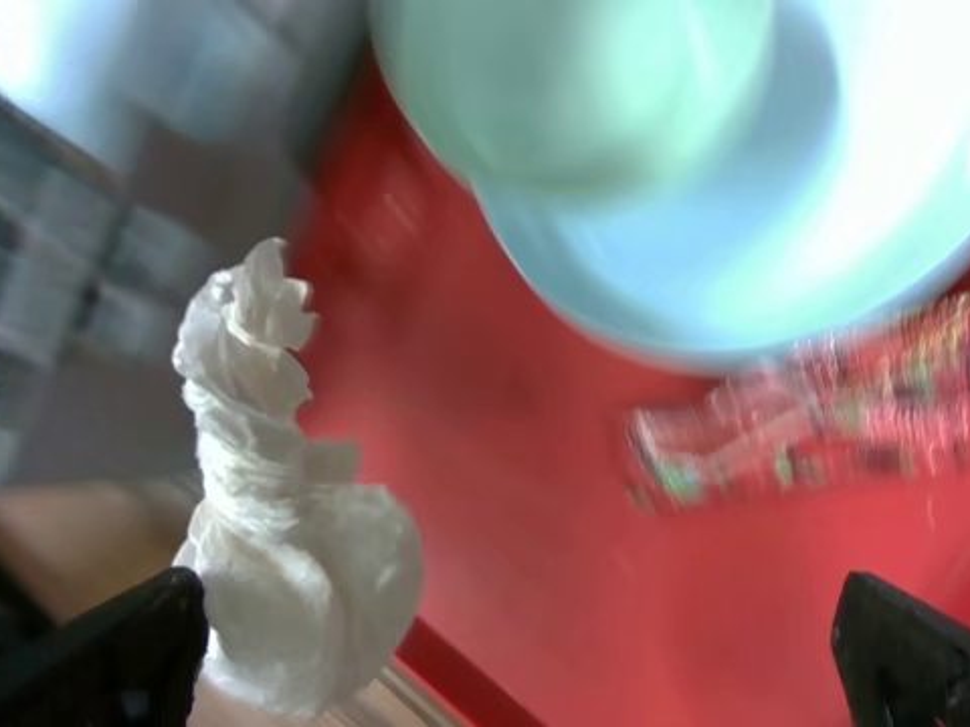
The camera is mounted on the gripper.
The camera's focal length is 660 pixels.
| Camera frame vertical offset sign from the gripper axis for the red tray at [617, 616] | Down. |
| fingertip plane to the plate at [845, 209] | 148 mm. |
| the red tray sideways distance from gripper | 36 mm right. |
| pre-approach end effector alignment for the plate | 108 mm right and 27 mm up. |
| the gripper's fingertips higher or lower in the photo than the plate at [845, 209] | Lower. |
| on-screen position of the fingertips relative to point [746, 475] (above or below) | Below. |
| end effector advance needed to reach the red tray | 112 mm. |
